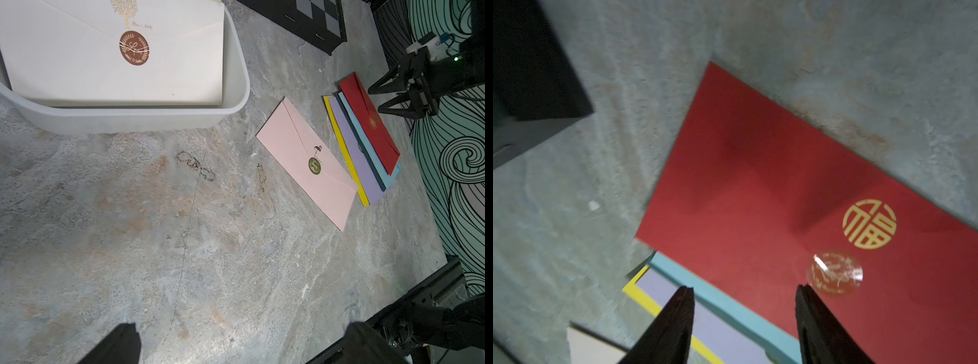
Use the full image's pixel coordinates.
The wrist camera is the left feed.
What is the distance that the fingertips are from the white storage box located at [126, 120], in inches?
about 8.5 in
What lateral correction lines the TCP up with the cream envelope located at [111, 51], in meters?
0.131 m to the left
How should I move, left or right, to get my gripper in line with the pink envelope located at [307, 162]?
right
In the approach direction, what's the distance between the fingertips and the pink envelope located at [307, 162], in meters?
about 0.337 m
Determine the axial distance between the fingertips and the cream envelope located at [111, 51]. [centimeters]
about 21.4 cm
